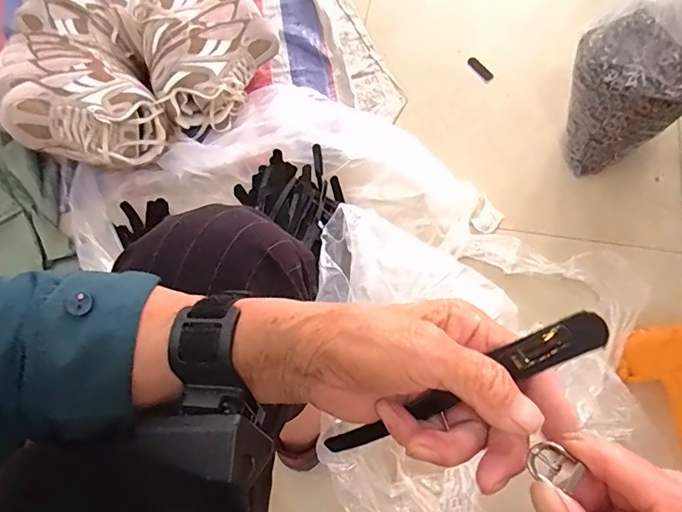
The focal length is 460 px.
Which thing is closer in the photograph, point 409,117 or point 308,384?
point 308,384

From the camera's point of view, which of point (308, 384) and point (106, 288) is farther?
point (106, 288)

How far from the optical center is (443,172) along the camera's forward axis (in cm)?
81.8

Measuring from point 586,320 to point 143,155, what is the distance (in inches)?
32.13

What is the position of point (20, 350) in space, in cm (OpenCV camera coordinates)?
(-16.3, 4.8, 23.5)

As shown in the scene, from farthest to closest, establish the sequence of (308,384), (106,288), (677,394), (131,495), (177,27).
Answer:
1. (177,27)
2. (677,394)
3. (131,495)
4. (106,288)
5. (308,384)

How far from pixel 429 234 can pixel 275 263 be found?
0.468 m

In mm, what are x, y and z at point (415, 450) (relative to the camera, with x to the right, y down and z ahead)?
(32, 83, 195)

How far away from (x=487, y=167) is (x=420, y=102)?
0.187 metres

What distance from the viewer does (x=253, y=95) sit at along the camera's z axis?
2.918 ft

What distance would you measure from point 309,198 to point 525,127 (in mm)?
420

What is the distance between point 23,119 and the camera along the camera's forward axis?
77.0 centimetres

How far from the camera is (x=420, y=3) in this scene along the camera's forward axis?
97.1 centimetres

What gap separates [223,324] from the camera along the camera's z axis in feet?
0.734

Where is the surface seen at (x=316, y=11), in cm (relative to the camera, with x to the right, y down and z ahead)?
(-5.1, -51.3, 97.0)

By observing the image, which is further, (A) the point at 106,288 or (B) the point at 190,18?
(B) the point at 190,18

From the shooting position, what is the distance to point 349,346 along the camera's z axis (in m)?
0.195

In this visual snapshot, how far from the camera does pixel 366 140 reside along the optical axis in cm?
81.7

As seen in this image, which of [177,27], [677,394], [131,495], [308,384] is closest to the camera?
[308,384]

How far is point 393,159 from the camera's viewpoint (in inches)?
32.03

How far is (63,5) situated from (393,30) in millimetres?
646

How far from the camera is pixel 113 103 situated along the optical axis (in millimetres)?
779

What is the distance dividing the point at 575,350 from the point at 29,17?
111.4cm
